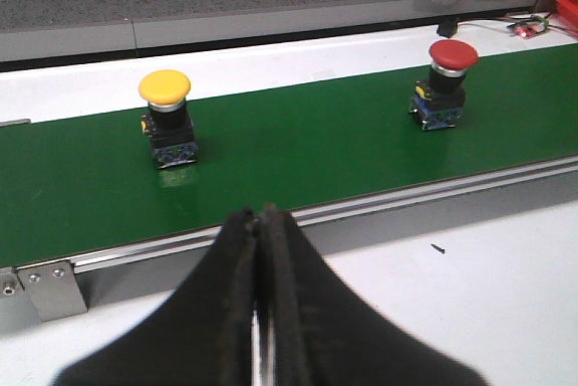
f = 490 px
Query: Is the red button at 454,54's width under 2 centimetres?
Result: nope
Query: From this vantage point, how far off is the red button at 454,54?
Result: Approximately 0.398 metres.
